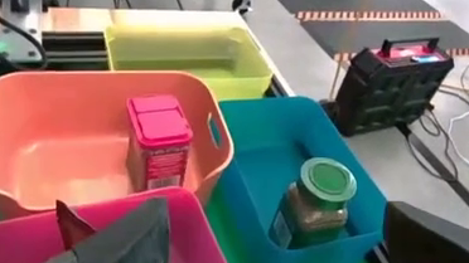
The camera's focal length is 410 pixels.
In the camera's view, which way would the pink block at (159,142) need to slide to line up with the green-topped jar at (314,205): right or left? -> right
Picture this frame reflected across its vertical center line. On which side of the pink block at (159,142), left or right, does the green-topped jar at (314,205) land? -> left
